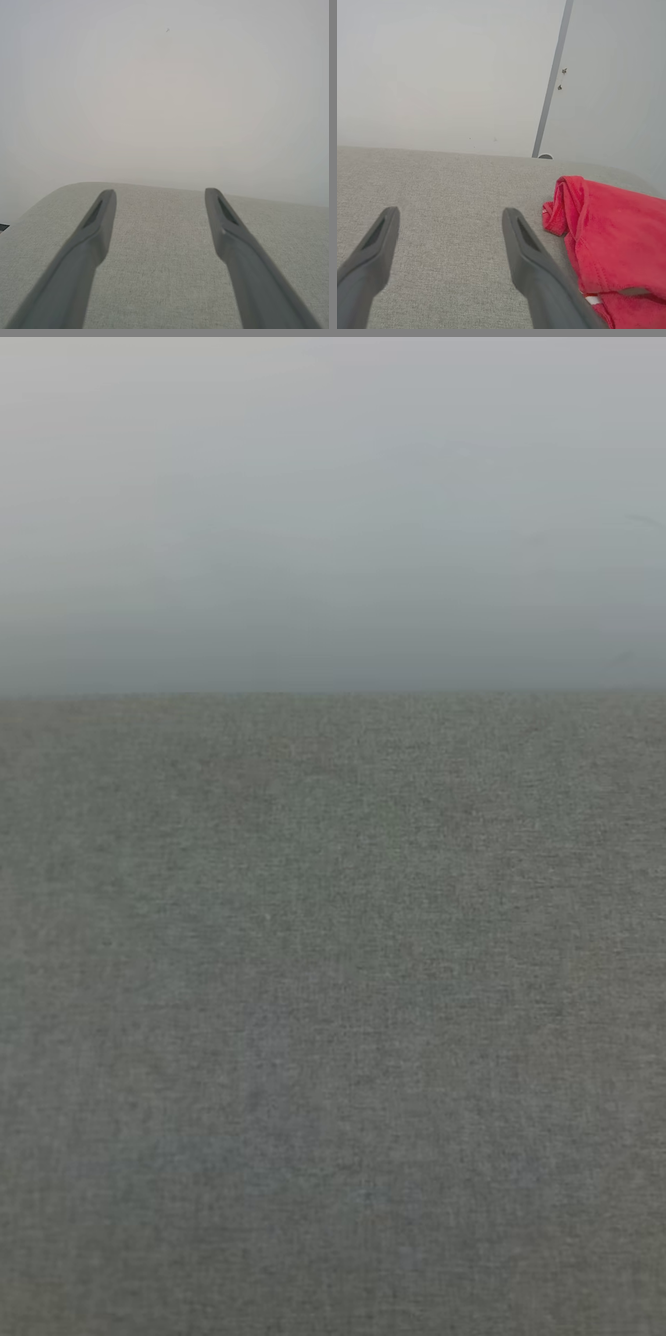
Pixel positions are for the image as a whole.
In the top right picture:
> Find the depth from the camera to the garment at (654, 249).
27.6 cm.
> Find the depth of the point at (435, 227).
28.4 cm.
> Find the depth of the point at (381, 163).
39.0 cm.
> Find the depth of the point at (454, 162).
42.7 cm.
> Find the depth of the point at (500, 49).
60.5 cm.
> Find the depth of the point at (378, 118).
61.8 cm.
